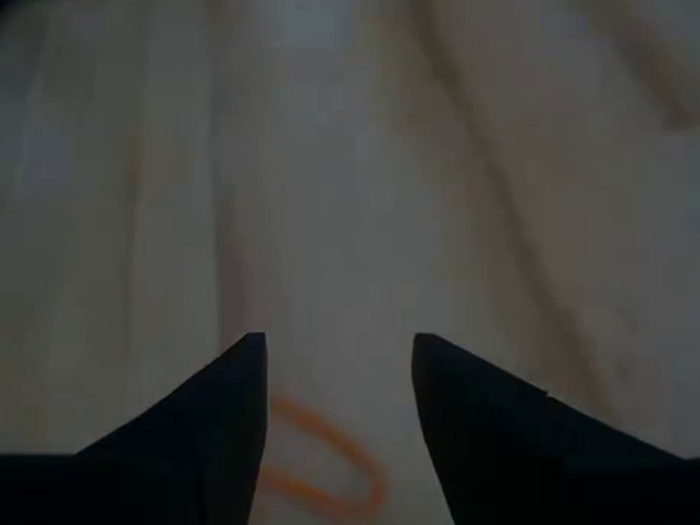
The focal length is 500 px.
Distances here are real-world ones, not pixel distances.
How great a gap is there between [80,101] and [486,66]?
0.860 feet

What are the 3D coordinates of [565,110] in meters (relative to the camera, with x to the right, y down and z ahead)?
(0.097, -0.069, 0.239)

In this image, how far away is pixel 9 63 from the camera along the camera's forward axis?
1.220 ft

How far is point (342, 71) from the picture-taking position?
11.13 inches

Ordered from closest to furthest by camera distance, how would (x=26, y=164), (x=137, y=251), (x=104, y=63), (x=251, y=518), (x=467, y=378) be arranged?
(x=467, y=378) → (x=251, y=518) → (x=137, y=251) → (x=26, y=164) → (x=104, y=63)

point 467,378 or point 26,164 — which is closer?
point 467,378

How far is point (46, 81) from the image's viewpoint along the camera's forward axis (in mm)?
347

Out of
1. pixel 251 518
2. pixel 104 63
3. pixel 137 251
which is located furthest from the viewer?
pixel 104 63

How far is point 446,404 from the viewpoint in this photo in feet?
0.296

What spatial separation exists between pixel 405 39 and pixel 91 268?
21.4 centimetres

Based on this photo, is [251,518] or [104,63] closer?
[251,518]

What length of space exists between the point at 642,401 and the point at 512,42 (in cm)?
18.4

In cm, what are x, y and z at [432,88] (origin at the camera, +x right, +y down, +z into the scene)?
(4.1, -8.9, 26.2)

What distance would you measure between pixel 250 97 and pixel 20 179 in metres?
0.160

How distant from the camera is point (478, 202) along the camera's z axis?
22.5 centimetres

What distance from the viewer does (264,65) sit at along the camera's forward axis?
30.0cm

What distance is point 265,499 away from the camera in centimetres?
18.3

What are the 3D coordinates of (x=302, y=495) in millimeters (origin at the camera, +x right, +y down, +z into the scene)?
(-18, 86, 181)

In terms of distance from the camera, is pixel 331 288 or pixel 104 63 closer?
pixel 331 288

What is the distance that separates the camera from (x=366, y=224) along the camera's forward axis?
23.1cm

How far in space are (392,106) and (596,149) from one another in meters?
0.097

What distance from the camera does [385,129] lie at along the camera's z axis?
10.07 inches

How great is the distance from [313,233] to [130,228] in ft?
0.343
